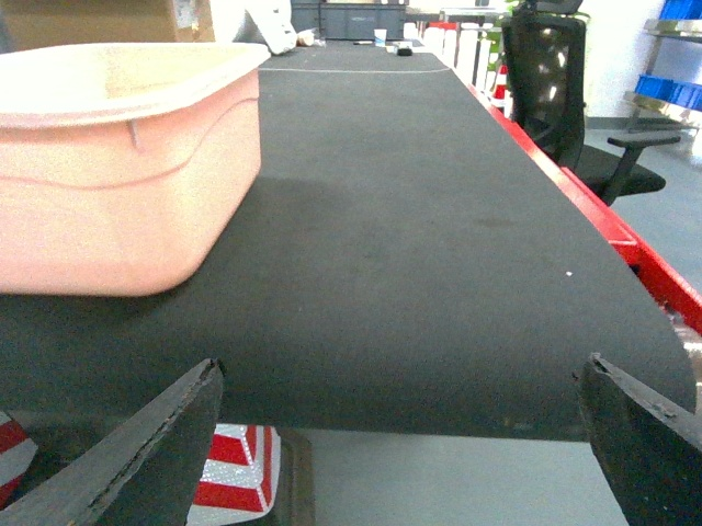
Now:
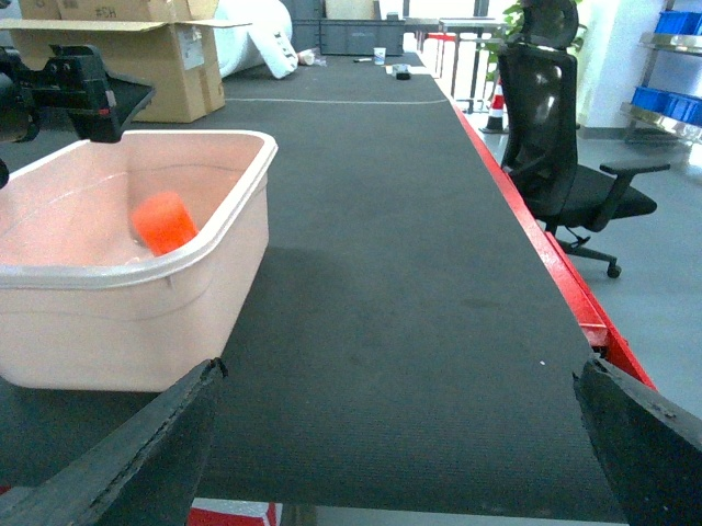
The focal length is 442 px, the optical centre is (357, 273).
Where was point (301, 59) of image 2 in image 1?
[300, 39]
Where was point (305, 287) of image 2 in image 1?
[300, 210]
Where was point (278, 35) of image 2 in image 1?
[276, 11]
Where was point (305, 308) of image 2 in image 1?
[299, 227]
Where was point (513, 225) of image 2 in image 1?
[526, 161]
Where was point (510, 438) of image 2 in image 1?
[537, 343]
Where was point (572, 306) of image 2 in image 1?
[596, 225]
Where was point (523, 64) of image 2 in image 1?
[529, 32]
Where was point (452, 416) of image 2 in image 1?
[468, 322]
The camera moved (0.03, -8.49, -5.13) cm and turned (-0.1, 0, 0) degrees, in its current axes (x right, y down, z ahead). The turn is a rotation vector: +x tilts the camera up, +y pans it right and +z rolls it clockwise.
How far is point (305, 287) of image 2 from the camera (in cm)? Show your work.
Match in image 1: (300, 210)
Lens distortion: small
Corrected for the turn = (300, 210) rotated by (0.1, 0, 0) degrees = (300, 209)
Parallax in y = 209 - 287 = -78 px
Pixels from centre = 209 - 273 = -64 px
Depth = (focal length · move down - pixels from centre · move ahead) / parallax = (442 · (-8.49) - (-64) · (-5.13)) / (-78) = (-3752.58 - 328.32) / (-78) = -4080.9 / (-78) = 52.3 cm
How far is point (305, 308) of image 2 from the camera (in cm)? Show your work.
Match in image 1: (299, 227)
Lens distortion: small
Corrected for the turn = (299, 227) rotated by (0.1, 0, 0) degrees = (299, 226)
Parallax in y = 226 - 308 = -82 px
Pixels from centre = 226 - 273 = -47 px
Depth = (focal length · move down - pixels from centre · move ahead) / parallax = (442 · (-8.49) - (-47) · (-5.13)) / (-82) = (-3752.58 - 241.11) / (-82) = -3993.69 / (-82) = 48.7 cm
